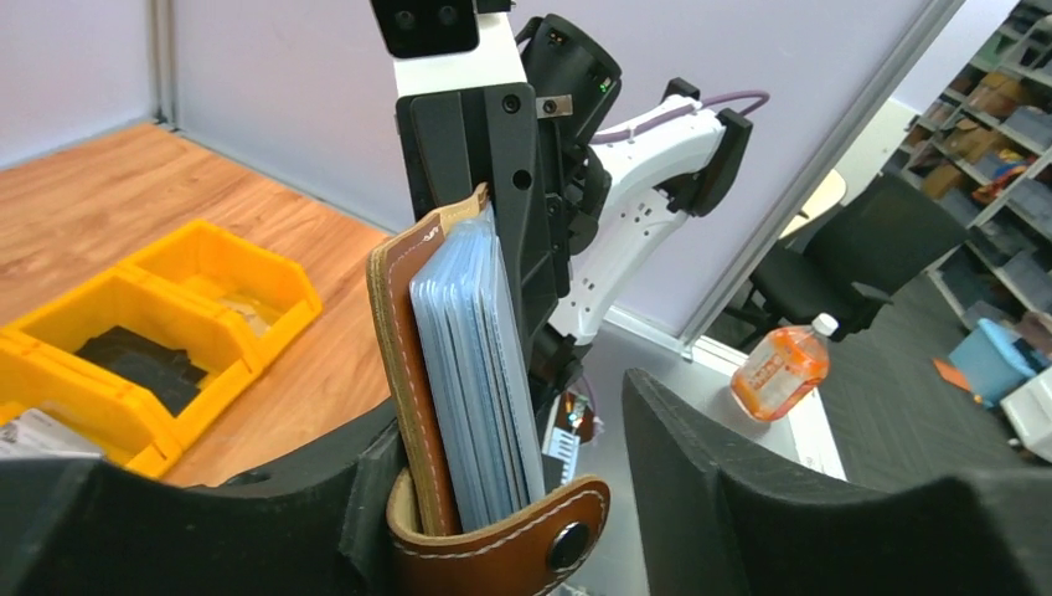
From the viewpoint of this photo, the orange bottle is 84 centimetres away.
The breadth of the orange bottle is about 10 centimetres.
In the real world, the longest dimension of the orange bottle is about 20 centimetres.
